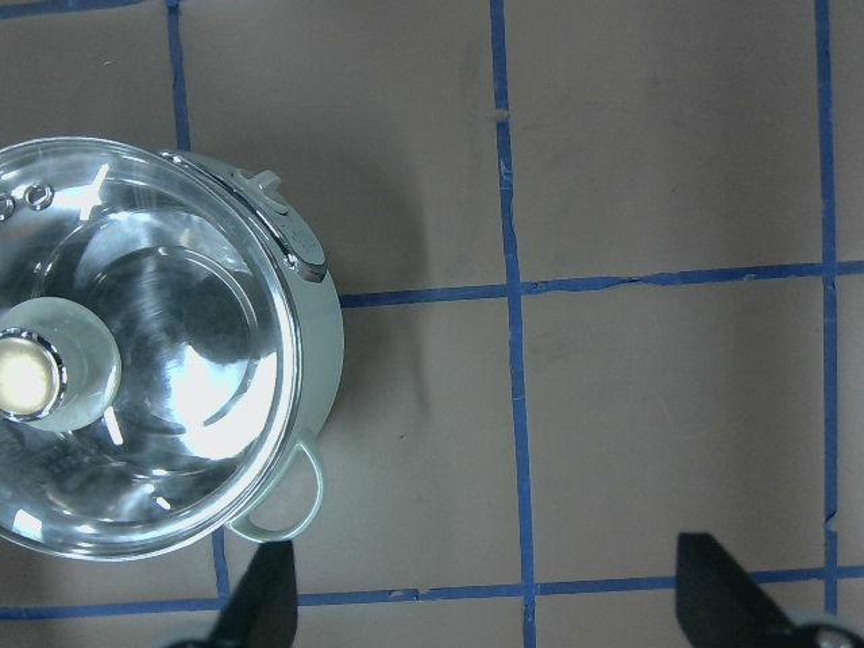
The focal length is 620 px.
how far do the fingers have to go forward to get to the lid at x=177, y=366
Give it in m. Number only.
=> 0.268
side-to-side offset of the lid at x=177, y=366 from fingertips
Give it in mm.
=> 189 left
